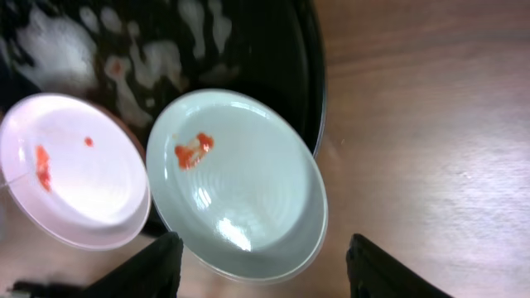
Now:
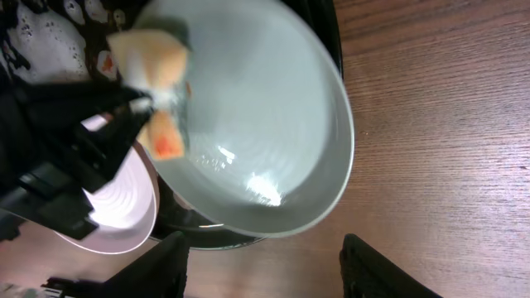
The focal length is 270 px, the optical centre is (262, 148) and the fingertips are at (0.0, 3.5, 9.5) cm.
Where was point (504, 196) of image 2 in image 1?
[447, 196]
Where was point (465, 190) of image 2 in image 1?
[418, 191]
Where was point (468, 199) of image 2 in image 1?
[420, 199]
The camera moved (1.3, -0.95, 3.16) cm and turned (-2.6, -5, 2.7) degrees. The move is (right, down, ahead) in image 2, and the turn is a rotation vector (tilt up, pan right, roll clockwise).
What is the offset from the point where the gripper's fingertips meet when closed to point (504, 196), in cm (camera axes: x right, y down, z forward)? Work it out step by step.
Same point in image 1: (447, 196)
Lens distortion: small
Corrected for the turn = (447, 196) rotated by (2.6, 5, -2.7) degrees = (484, 176)
Parallax in x = 484 − 504 = -20 px
Pixels from centre = 484 − 262 = 222 px
Depth = (focal length × move right − pixels from centre × move ahead) ÷ parallax = (270 × 1.3 − 222 × 3.16) ÷ (-20) = (351 − 701.52) ÷ (-20) = -350.52 ÷ (-20) = 17.5 cm
Right of the camera ≈ 15.9 cm
Down from the camera ≈ 3.2 cm
Offset = (right, down, depth) − fingertips = (15.9, 3.2, 17.5) − (0.0, 3.5, 9.5) = (15.9, -0.3, 8.0) cm
Between the fingers? no
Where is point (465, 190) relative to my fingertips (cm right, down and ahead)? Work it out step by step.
Same point in image 1: (418, 191)
Lens distortion: small
Corrected for the turn = (418, 191) rotated by (2.6, 5, -2.7) degrees = (452, 172)
Parallax in y = 172 − 190 = -18 px
Pixels from centre = 172 − 148 = 24 px
Depth = (focal length × move down − pixels from centre × move ahead) ÷ parallax = (270 × (-0.95) − 24 × 3.16) ÷ (-18) = (-256.5 − 75.84) ÷ (-18) = -332.34 ÷ (-18) = 18.5 cm
Right of the camera ≈ 14.2 cm
Down from the camera ≈ 2.9 cm
Offset = (right, down, depth) − fingertips = (14.2, 2.9, 18.5) − (0.0, 3.5, 9.5) = (14.2, -0.6, 9.0) cm
Between the fingers? no
